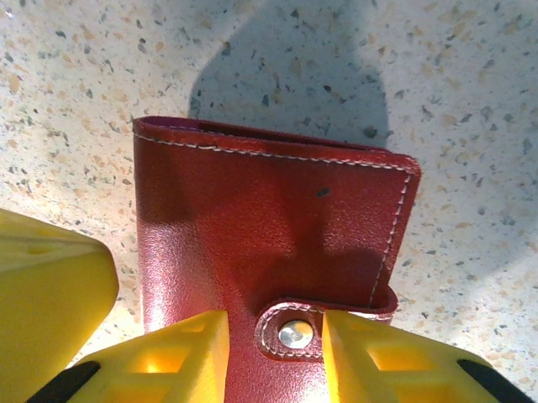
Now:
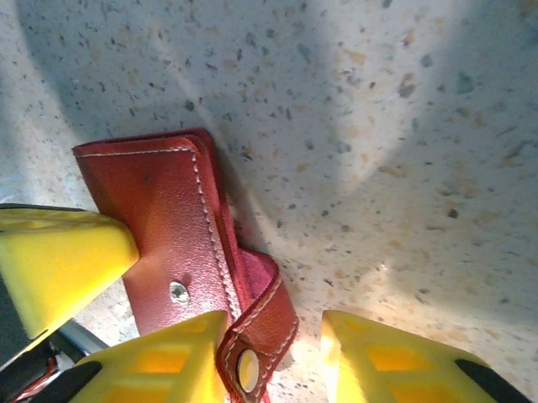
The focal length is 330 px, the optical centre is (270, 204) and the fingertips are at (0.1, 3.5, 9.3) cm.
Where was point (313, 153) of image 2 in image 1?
[481, 217]
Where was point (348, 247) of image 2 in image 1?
[462, 290]
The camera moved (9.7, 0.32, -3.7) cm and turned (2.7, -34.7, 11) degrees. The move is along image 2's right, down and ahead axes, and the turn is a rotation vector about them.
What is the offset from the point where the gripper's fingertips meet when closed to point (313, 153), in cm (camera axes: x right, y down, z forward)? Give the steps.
Same point in image 1: (481, 217)
Lens distortion: small
Corrected for the turn = (481, 217) rotated by (-2.7, 34.7, -11) degrees = (1055, 134)
Shift in x = 1055 − 313 = 742 px
Pixels from centre = 1055 − 270 = 785 px
Depth = (focal length × move right − pixels from centre × move ahead) ÷ shift = (330 × 9.7 − 785 × (-3.7)) ÷ 742 = (3201 − (-2904.5)) ÷ 742 = 6105.5 ÷ 742 = 8.2 cm
Right of the camera = (x − centre x) × depth ÷ focal length = (313 − 270) × 8.2 ÷ 330 = 1.1 cm
Down from the camera = (y − centre y) × depth ÷ focal length = (153 − 204) × 8.2 ÷ 330 = -1.3 cm
From the fingertips = (right, down, depth) − fingertips = (1.1, -1.3, 8.2) − (0.1, 3.5, 9.3) = (1.0, -4.8, -1.1) cm
If I closed now, would that point be between the fingertips? no
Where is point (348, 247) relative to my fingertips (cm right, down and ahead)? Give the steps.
Same point in image 1: (462, 290)
Lens distortion: small
Corrected for the turn = (462, 290) rotated by (-2.7, 34.7, -11) degrees = (1031, 296)
Shift in x = 1031 − 348 = 683 px
Pixels from centre = 1031 − 270 = 761 px
Depth = (focal length × move right − pixels from centre × move ahead) ÷ shift = (330 × 9.7 − 761 × (-3.7)) ÷ 683 = (3201 − (-2815.7)) ÷ 683 = 6016.7 ÷ 683 = 8.8 cm
Right of the camera = (x − centre x) × depth ÷ focal length = (348 − 270) × 8.8 ÷ 330 = 2.1 cm
Down from the camera = (y − centre y) × depth ÷ focal length = (247 − 204) × 8.8 ÷ 330 = 1.1 cm
From the fingertips = (right, down, depth) − fingertips = (2.1, 1.1, 8.8) − (0.1, 3.5, 9.3) = (2.0, -2.4, -0.5) cm
If I closed now, would that point be between the fingertips? no
